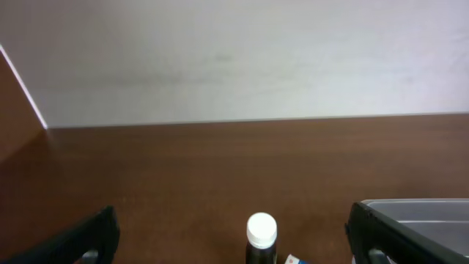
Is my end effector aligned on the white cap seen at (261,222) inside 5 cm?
nope
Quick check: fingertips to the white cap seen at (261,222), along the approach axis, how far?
approximately 10.3 cm
